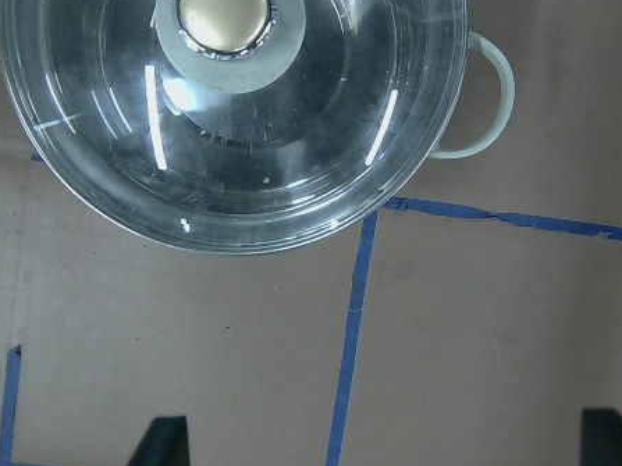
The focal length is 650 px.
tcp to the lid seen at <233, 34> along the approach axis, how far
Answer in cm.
12.8 centimeters.
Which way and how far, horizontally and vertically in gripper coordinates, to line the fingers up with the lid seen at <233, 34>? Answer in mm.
55 millimeters left, 112 millimeters up.
